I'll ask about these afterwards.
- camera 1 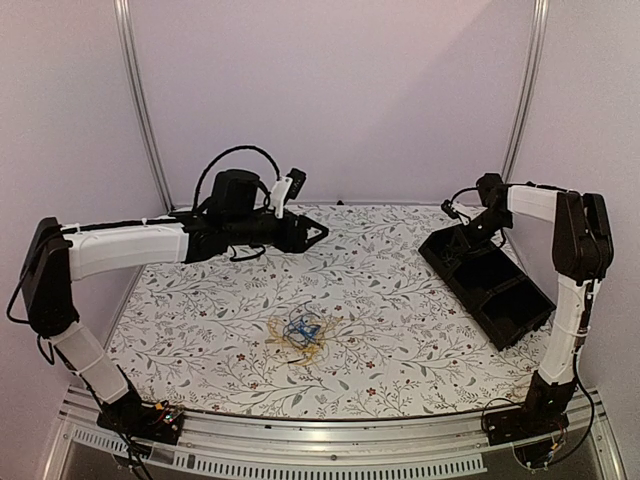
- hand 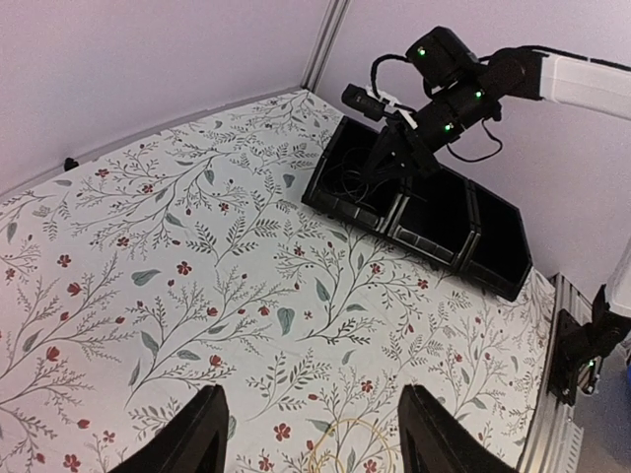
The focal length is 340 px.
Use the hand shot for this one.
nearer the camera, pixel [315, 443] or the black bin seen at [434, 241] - pixel [315, 443]
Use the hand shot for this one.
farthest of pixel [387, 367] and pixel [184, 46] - pixel [184, 46]
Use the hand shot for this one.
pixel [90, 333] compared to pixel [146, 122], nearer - pixel [90, 333]
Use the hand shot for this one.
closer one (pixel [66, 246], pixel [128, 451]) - pixel [128, 451]
